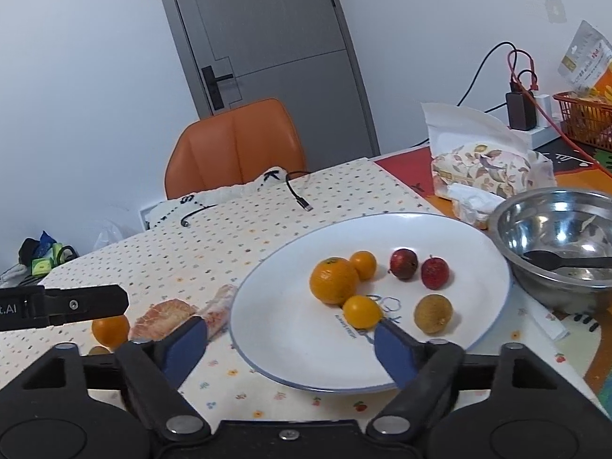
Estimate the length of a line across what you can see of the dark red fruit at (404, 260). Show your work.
Actual span ~ 2.6 cm
Edge pixels: (404, 248), (404, 279)
Apparent span = 279 - 248 = 31 px
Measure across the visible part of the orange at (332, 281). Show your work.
Actual span ~ 3.8 cm
Edge pixels: (315, 296), (352, 265)
Apparent span = sqrt((352 - 315)**2 + (296 - 265)**2) = 48 px
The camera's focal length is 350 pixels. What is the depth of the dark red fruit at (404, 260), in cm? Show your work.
Distance from the camera = focal length * actual span / apparent span = 350 * 2.6 / 31 = 29.4 cm
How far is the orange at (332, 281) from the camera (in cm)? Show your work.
Distance from the camera = focal length * actual span / apparent span = 350 * 3.8 / 48 = 27.7 cm
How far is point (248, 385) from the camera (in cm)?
23.7
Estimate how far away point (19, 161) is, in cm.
158.8
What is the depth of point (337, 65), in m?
1.709
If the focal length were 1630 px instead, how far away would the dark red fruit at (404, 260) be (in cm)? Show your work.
Distance from the camera = focal length * actual span / apparent span = 1630 * 2.6 / 31 = 136.7 cm
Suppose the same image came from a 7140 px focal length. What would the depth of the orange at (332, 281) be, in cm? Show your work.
Distance from the camera = focal length * actual span / apparent span = 7140 * 3.8 / 48 = 565.2 cm
